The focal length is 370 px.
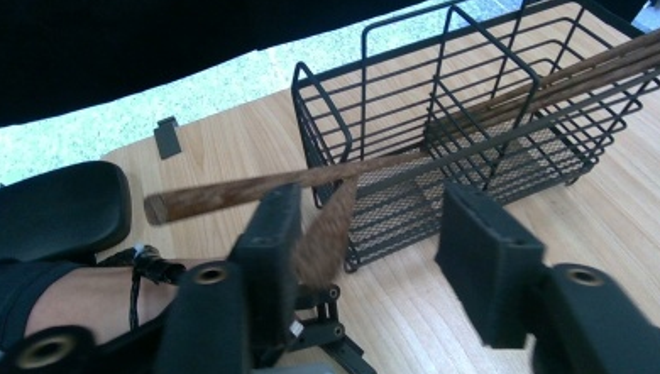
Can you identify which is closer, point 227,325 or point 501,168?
point 227,325

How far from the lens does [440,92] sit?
380 mm

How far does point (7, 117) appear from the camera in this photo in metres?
1.11

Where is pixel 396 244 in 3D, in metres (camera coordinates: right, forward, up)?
(0.052, 0.282, -0.044)

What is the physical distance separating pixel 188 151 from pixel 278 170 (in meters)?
0.10

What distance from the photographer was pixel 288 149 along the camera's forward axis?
356 mm

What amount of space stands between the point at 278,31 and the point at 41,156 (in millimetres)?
941

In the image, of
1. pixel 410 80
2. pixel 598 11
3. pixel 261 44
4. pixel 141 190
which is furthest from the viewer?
pixel 261 44

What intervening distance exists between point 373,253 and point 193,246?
0.15 metres

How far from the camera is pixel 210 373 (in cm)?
4.9

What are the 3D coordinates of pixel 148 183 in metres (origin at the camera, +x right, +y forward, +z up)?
(-0.170, 0.347, 0.003)

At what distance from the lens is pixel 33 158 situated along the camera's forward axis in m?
1.30

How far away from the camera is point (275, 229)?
8.0 cm

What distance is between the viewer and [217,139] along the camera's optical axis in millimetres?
373

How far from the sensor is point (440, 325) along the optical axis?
0.816ft

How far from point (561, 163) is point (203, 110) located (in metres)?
1.26

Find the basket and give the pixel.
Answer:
(491, 99)

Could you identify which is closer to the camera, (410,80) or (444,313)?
(444,313)
